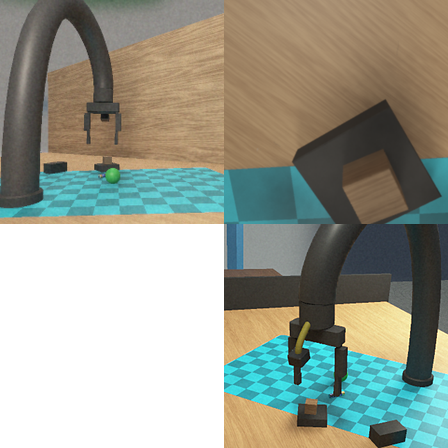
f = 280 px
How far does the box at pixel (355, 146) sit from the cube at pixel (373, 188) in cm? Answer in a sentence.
My estimate is 3.0 centimetres.
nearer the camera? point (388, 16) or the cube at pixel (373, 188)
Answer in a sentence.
The cube at pixel (373, 188) is nearer.
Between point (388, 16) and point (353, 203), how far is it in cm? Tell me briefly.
About 10.9 centimetres, straight-line.
